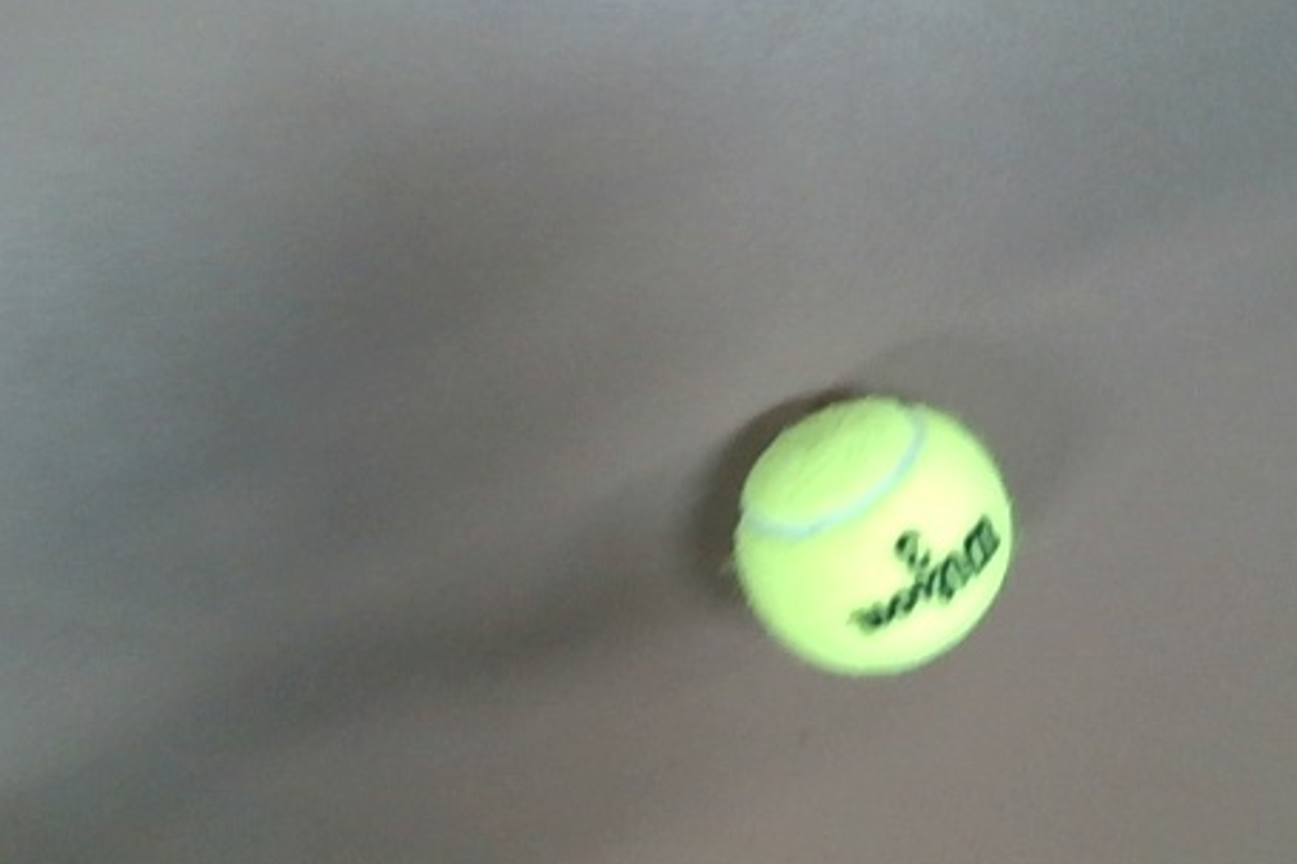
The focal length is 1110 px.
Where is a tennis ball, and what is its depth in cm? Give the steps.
Location: (876, 534)
Edge pixels: (772, 635), (974, 434)
Size in the image = √((974 - 772)² + (635 - 434)²) = 285 px
Actual size ≈ 6.9 cm
Depth = focal length · actual size / size in the image = 1110 · 6.9 / 285 = 26.9 cm
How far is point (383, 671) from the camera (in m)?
0.319
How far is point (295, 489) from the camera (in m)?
0.294
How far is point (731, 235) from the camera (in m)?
0.276
